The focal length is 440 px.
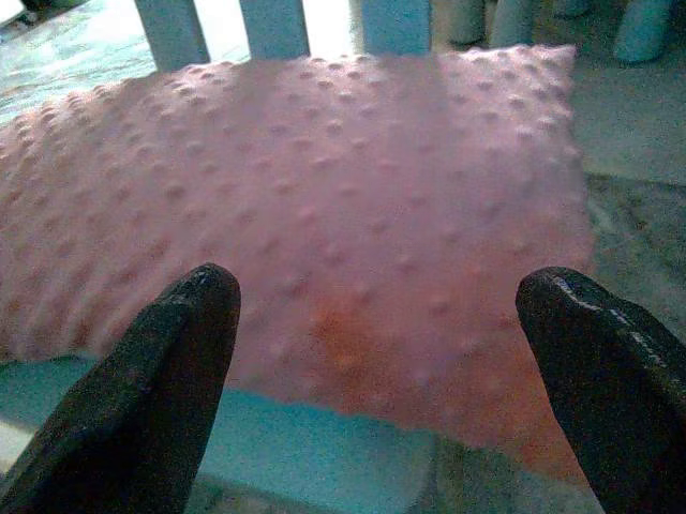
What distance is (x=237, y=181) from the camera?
0.601 feet

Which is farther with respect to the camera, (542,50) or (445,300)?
(542,50)

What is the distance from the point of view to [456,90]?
0.207 meters

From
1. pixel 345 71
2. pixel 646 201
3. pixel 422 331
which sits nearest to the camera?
pixel 422 331

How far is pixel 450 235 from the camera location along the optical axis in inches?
6.26

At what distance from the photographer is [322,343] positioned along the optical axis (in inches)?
6.06

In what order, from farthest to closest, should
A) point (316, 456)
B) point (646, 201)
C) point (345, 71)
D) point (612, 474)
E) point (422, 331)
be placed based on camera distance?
point (646, 201)
point (345, 71)
point (316, 456)
point (422, 331)
point (612, 474)

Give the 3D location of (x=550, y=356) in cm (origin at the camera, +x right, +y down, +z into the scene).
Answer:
(4.3, 2.1, 9.1)

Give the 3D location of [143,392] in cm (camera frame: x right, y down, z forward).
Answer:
(-2.8, 1.9, 6.1)

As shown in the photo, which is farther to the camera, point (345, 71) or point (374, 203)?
point (345, 71)

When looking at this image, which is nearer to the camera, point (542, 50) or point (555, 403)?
point (555, 403)

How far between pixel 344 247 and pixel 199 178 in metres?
0.076

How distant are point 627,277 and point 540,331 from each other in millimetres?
596

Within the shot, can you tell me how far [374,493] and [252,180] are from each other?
0.138 metres

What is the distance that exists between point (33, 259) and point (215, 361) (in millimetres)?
152

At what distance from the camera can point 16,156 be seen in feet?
0.786

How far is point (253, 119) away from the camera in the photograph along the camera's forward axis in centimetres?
20.8

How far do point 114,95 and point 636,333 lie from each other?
0.288 meters

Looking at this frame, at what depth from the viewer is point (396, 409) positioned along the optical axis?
0.498 feet

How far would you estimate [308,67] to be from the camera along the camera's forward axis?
239mm

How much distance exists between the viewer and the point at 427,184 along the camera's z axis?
0.170 meters

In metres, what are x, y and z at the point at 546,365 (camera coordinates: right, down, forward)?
(0.043, 0.024, 0.093)

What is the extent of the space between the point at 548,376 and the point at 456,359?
0.057 metres
